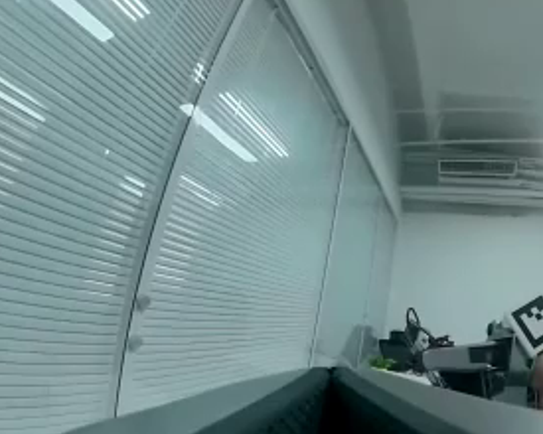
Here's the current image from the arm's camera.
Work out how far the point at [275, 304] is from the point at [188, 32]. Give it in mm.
1092 mm
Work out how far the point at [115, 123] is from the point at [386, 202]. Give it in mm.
3061 mm
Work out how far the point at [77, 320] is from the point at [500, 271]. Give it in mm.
4422 mm
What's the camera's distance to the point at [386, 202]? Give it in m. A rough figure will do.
3.24 m
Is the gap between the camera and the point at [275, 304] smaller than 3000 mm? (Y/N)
Y
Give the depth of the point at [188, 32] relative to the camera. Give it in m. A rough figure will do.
0.82 m
